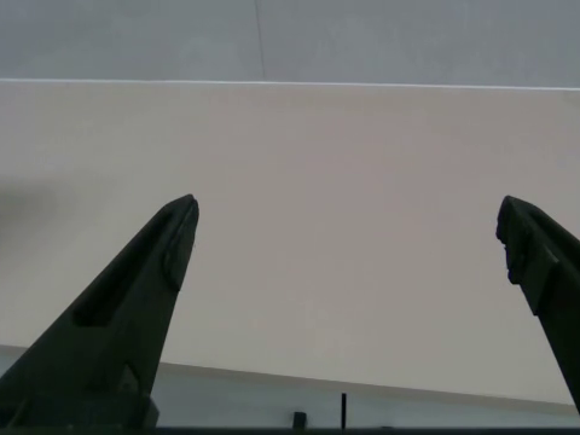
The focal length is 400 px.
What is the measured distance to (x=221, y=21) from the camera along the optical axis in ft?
2.320

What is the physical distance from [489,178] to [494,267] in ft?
0.512

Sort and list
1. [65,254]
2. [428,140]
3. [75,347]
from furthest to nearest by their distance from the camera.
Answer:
1. [428,140]
2. [65,254]
3. [75,347]

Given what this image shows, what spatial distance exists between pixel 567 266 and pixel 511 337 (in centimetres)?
24.6

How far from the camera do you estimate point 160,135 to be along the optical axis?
0.556 m

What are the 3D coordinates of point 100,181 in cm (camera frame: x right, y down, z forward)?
(-21.3, -4.0, 46.7)

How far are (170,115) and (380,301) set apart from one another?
449 millimetres

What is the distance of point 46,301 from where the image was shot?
1.123ft

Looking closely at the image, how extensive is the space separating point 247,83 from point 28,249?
0.465m

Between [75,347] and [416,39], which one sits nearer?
[75,347]

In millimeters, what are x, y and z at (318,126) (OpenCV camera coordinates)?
(43, -133, 577)

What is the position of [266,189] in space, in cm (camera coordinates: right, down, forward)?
(-2.5, -3.2, 44.8)

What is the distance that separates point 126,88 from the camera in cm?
71.3

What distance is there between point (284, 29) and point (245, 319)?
561 mm

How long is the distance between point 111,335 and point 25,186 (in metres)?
0.481

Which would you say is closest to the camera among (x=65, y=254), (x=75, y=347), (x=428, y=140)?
(x=75, y=347)

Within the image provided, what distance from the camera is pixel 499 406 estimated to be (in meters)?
0.262

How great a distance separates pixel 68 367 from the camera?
68mm

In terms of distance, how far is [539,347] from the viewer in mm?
282

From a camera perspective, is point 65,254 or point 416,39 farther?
point 416,39

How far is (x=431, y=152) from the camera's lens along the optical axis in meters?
0.505

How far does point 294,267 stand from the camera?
35.2 centimetres
